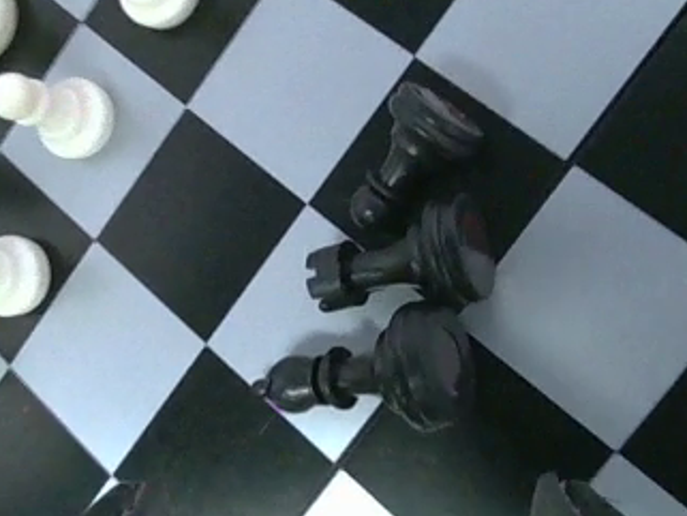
(1) Now determine: the spot at column 178, row 457 or the spot at column 576, row 168, which is farther from the camera? Answer in JSON.
Solution: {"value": "spot at column 178, row 457"}
(2) how far away is the spot at column 266, row 80 from the camera in this shot
(in inches) Answer in JSON.
Solution: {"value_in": 6.0}
(3) Quick one: depth of the spot at column 409, row 178 (inches)? Answer in JSON.
Solution: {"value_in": 5.2}
(4) Along the viewing direction, how far away is the spot at column 279, row 298 (inches)? Answer in JSON.
Solution: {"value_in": 5.8}
